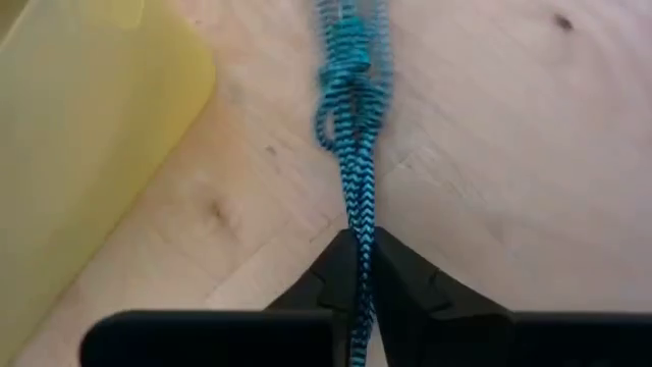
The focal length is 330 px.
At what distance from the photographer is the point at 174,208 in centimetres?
11.8

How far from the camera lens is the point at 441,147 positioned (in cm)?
9.6

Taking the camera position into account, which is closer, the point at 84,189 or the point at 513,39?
the point at 513,39

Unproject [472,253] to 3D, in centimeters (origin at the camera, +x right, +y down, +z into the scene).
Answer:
(4.2, 1.9, 9.4)

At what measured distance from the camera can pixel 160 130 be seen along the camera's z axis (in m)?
0.117

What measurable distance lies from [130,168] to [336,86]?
0.263ft

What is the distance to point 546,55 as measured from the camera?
0.089m

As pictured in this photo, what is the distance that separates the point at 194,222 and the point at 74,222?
0.045 meters

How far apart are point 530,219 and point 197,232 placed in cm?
10.6

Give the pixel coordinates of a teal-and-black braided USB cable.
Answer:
(350, 133)

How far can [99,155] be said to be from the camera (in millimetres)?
115

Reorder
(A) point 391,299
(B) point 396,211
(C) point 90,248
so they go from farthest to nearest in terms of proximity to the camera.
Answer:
(C) point 90,248 → (B) point 396,211 → (A) point 391,299

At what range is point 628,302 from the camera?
8.4 cm

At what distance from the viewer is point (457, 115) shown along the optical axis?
9.5 centimetres

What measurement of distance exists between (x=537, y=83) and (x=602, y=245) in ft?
0.152

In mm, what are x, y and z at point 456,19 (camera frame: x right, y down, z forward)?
(38, -48, 95)

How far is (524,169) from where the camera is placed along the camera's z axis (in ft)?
0.296

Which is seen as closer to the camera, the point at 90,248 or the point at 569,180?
the point at 569,180
